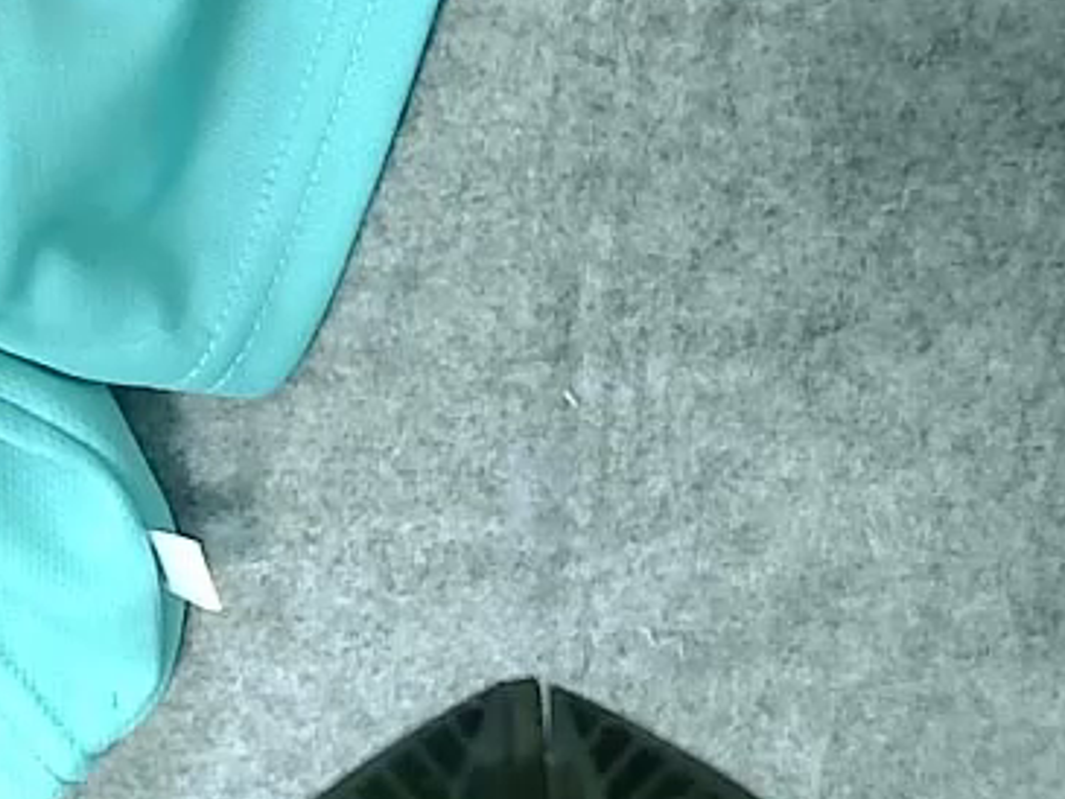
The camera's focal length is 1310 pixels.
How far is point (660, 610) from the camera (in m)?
0.233
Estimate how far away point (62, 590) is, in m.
0.225
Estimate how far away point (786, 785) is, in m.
0.238
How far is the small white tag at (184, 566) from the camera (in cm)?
24.1
